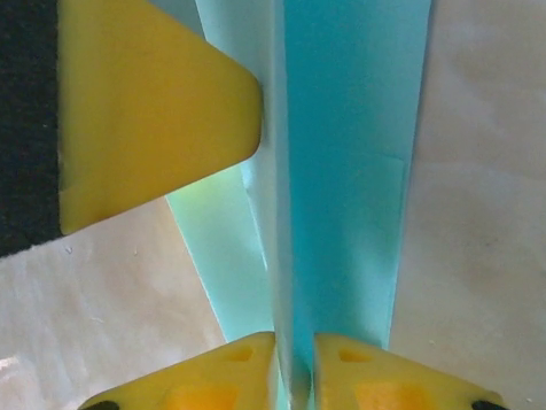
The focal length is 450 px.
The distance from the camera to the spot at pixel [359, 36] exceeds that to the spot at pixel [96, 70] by 3.0 cm.
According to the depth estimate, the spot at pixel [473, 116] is 7.8 cm from the camera.
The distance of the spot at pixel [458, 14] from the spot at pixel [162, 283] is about 11.2 cm.
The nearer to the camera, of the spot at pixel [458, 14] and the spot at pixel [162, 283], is the spot at pixel [458, 14].
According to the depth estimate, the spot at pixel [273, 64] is 10.1 cm from the camera.
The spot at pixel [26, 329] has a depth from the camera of 22.0 cm.
